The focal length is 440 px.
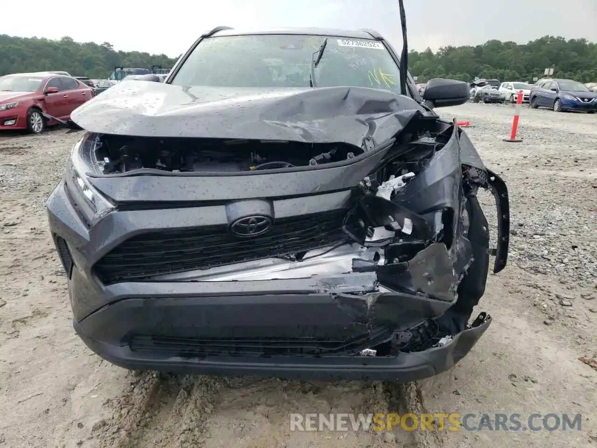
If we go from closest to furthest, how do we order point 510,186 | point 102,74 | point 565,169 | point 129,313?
point 129,313 → point 510,186 → point 565,169 → point 102,74

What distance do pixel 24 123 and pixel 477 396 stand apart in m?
11.3

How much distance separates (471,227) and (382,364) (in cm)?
108

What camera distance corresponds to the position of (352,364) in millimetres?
1682

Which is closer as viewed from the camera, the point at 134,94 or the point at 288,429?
the point at 288,429

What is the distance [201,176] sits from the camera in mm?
1663

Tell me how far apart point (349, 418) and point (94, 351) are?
116 cm

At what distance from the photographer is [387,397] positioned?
6.99 feet

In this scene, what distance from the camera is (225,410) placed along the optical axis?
204cm

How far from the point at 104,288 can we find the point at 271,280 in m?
0.62

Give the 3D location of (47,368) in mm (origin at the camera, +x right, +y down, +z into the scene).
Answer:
(-1341, 775, 2342)

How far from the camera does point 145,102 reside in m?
2.24

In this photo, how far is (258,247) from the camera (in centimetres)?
171

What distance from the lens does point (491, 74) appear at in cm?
5541

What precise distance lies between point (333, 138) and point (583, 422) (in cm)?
174

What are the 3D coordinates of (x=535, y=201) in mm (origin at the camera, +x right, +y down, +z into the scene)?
(2885, -275, 5324)

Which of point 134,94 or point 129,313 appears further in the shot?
point 134,94

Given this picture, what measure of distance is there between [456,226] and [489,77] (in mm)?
60690

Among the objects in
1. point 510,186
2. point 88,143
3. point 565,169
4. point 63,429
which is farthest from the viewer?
point 565,169

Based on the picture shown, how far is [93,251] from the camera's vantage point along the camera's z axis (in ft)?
5.24

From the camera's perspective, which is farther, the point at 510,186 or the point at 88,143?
the point at 510,186

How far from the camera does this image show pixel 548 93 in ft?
65.9

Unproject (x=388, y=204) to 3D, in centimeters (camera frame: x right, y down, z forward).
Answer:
(37, -8, 181)
